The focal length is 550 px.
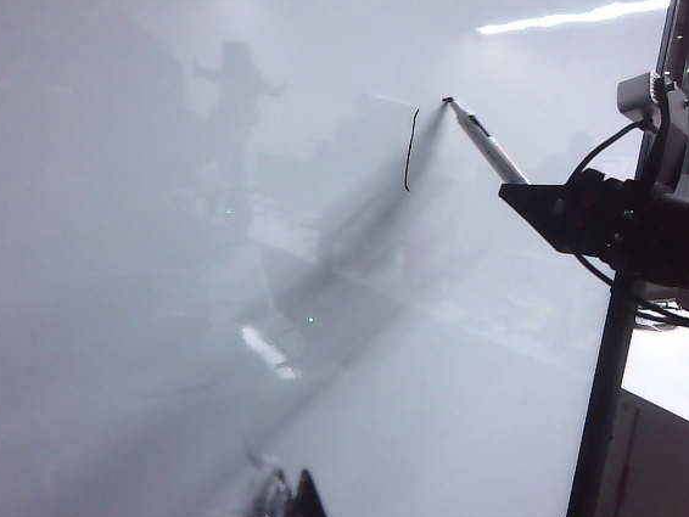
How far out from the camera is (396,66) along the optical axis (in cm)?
43.5

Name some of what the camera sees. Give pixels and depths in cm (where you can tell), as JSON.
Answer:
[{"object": "marker pen", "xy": [487, 145]}, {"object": "white counter", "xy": [675, 361], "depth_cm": 132.6}, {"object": "black post", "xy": [600, 415], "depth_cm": 70.3}]

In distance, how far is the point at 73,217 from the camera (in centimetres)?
31.6

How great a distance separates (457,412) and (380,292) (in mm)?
177

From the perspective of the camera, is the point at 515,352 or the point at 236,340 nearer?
the point at 236,340

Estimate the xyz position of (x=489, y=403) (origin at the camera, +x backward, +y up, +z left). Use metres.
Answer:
(-0.593, -0.156, -0.157)

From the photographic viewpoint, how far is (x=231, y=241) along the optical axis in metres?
0.384

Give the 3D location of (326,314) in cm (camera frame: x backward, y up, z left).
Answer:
(-45.4, -4.6, 1.5)

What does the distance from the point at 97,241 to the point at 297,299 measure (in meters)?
0.158

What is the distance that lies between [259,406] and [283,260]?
0.381ft

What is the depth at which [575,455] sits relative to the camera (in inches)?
27.93

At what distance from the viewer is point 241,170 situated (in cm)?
37.8

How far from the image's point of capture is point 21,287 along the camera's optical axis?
0.307m

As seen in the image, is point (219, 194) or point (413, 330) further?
point (413, 330)

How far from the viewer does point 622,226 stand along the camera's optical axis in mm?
363

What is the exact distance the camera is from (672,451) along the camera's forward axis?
1.459m

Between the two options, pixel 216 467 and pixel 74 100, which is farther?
pixel 216 467

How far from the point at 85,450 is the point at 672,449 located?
5.119 feet
